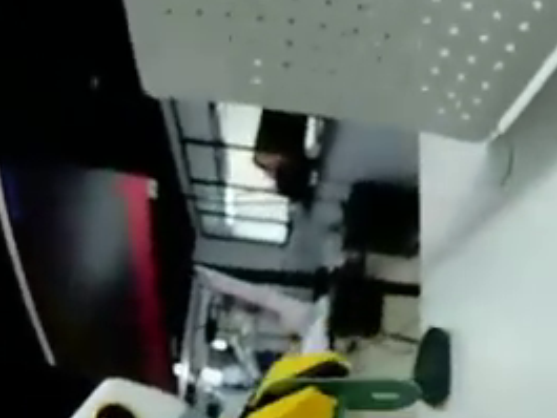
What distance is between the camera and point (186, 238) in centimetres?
597.2

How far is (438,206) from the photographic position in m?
0.593

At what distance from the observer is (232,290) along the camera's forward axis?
35.48 inches

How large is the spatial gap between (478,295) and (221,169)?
5.257m

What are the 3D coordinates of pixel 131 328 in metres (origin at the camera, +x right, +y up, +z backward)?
(-0.314, -0.244, -0.879)

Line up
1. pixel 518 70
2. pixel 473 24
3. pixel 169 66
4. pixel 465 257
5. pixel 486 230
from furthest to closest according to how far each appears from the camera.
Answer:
pixel 465 257 > pixel 486 230 > pixel 169 66 > pixel 518 70 > pixel 473 24

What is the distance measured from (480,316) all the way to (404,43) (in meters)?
0.280

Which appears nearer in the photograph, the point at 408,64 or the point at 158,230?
the point at 408,64

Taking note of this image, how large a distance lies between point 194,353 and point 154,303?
480.1 centimetres

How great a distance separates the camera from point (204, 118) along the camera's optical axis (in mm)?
5104

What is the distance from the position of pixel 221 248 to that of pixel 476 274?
18.470 ft

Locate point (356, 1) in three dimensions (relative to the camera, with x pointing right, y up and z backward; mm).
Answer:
(55, 161, -313)

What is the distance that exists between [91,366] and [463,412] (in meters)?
0.872

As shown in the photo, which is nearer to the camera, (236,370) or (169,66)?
(169,66)

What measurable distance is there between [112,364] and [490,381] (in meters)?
0.856

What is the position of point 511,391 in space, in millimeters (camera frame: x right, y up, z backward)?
(200, -159, -326)

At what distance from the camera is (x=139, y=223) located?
29.17 inches

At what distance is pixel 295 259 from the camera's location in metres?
5.493

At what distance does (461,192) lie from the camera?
1.697 feet

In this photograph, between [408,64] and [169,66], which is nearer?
[408,64]

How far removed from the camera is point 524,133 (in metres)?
0.374

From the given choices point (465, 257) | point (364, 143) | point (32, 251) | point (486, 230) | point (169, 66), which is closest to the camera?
point (169, 66)

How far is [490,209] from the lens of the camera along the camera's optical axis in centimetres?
43.1
